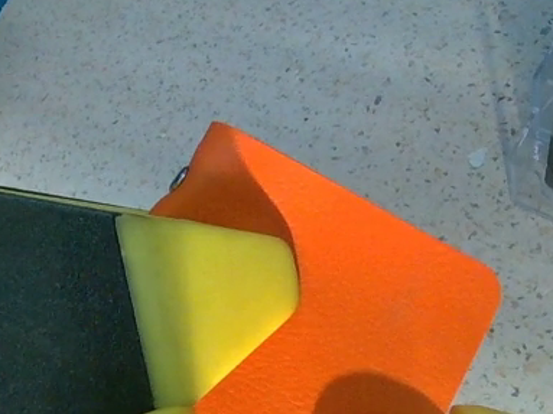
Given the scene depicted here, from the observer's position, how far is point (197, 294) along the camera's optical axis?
9.4 cm

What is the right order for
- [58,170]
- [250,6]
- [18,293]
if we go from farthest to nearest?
[58,170] → [250,6] → [18,293]

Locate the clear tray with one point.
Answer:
(527, 149)

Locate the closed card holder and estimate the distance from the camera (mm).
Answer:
(354, 309), 114 mm

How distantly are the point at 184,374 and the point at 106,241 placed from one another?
0.024 m

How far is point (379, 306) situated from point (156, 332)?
4.7 centimetres

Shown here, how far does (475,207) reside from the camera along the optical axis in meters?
0.247

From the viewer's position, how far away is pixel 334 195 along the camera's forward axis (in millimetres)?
115

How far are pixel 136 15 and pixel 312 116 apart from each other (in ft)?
0.615

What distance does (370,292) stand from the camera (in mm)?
115

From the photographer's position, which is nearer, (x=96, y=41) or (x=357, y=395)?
(x=357, y=395)

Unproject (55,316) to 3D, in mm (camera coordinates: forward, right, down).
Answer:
(86, -33, 17)

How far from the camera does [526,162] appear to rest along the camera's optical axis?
24.3 cm

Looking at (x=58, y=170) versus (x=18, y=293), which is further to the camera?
(x=58, y=170)

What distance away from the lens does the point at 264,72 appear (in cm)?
33.8

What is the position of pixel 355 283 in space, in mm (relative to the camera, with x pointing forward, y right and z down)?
(115, 16, 16)

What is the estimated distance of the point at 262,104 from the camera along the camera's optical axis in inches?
13.00

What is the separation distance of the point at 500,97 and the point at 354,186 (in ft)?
0.265

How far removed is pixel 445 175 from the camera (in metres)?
0.259
